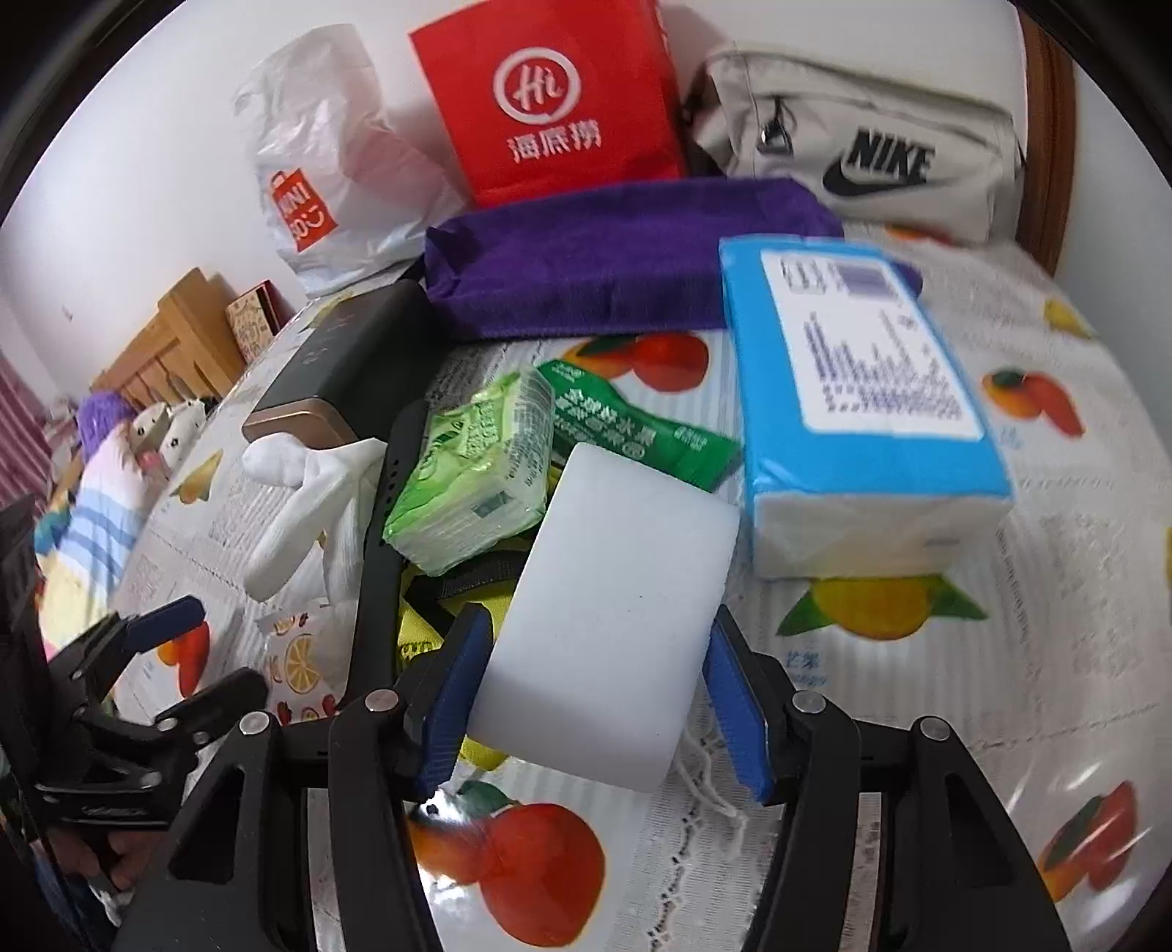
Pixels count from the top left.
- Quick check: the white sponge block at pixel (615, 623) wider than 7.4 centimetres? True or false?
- False
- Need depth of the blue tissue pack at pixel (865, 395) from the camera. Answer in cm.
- 11.8 centimetres
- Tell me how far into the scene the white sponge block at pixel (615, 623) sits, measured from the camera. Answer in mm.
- 103 millimetres
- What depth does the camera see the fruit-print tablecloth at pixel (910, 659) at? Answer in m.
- 0.120 metres
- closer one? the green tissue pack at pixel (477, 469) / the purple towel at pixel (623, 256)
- The green tissue pack
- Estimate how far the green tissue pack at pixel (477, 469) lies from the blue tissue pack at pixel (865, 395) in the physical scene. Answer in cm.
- 11.7 centimetres
